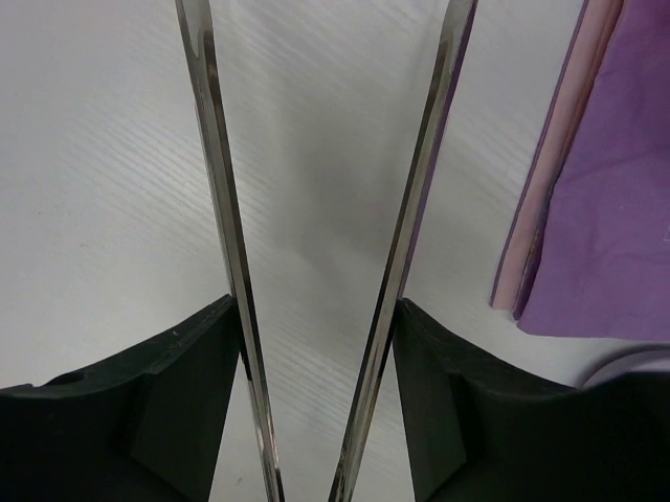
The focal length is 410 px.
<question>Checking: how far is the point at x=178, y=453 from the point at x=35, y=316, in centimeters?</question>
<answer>~16cm.</answer>
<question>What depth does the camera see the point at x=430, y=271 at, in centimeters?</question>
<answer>~18cm.</answer>
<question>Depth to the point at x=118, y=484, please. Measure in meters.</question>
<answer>~0.07m.</answer>
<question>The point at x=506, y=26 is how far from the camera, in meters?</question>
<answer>~0.14m.</answer>
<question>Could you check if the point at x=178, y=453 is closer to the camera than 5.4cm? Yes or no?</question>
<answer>No.</answer>
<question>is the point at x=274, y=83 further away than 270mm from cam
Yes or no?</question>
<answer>No.</answer>
